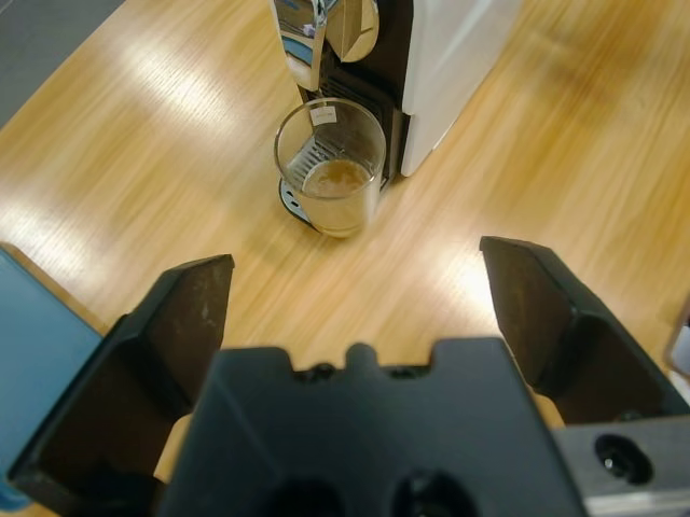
Input: What's the 3D distance the surface at (638, 335) to the surface at (511, 77) (inches)?
Output: 11.0 inches
Input: Camera-to-surface at (372, 122) range (inches)?
Output: 8.3 inches
Input: From the surface at (372, 122), how far is the surface at (638, 175) (inches)?
Output: 11.1 inches
